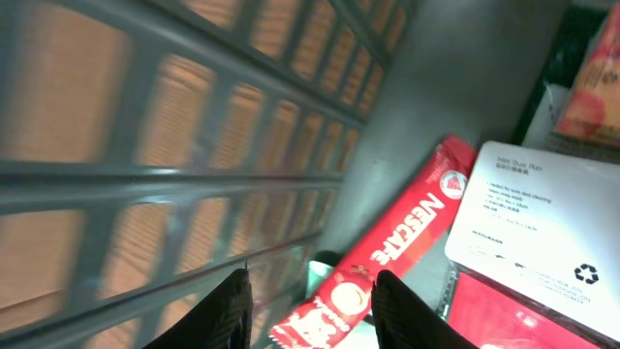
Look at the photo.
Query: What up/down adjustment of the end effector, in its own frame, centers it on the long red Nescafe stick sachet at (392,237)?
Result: 4.7 centimetres down
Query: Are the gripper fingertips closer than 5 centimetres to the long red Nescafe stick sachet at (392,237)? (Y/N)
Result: N
